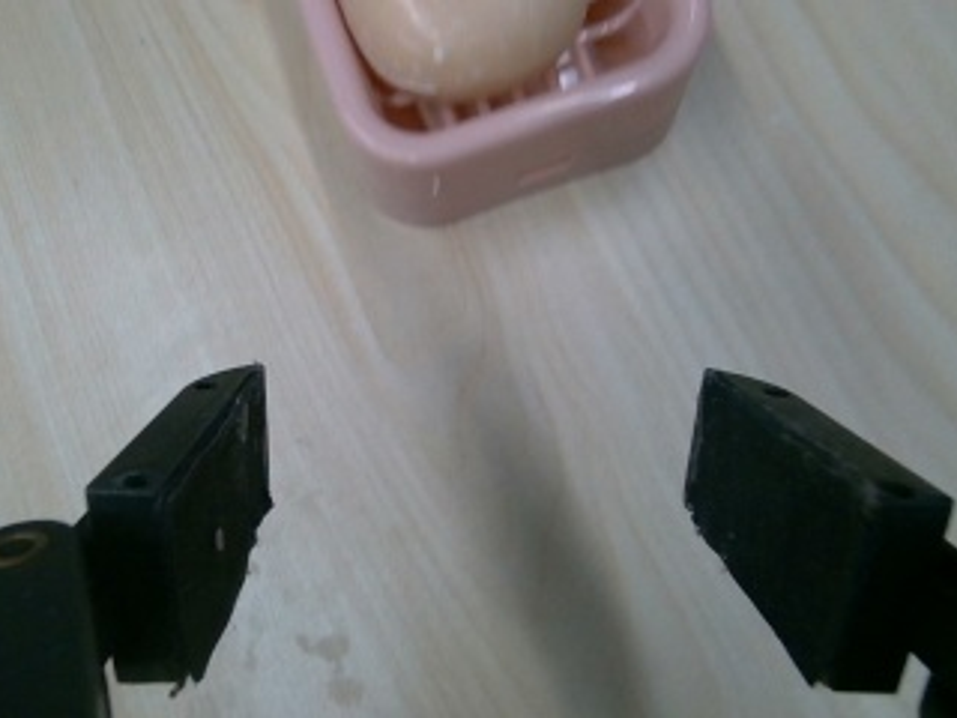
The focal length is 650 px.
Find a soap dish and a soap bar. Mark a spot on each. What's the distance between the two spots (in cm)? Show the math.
Soap dish: at (444, 157), depth ~ 13.9 cm
Soap bar: at (453, 52), depth ~ 13.7 cm
Offset across the image ~ 2.2 cm
Depth offset = 13.9 - 13.7 = 0.2 cm
Straight-line distance = sqrt(offset across the image**2 + depth offset**2) = sqrt(2.2**2 + 0.2**2) = 2.2 cm
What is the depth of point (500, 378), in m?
0.162
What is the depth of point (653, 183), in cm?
16.6
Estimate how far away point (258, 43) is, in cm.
18.4
